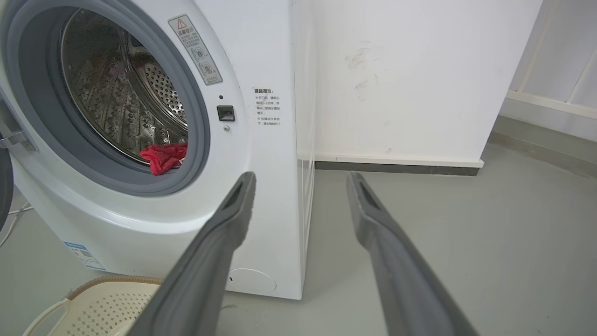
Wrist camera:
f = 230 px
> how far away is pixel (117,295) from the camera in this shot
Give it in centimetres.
roughly 47.9 cm
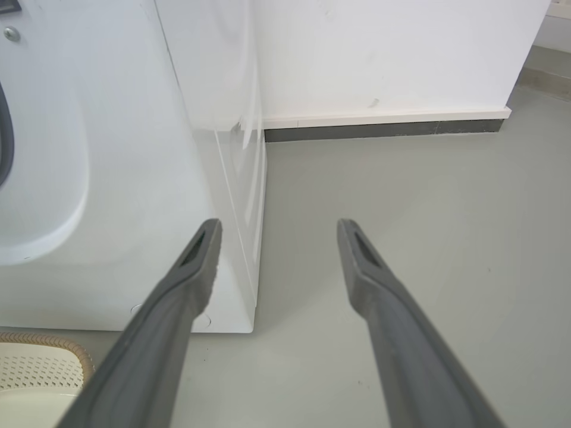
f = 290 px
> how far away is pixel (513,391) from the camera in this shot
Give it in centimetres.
roughly 41.5 cm
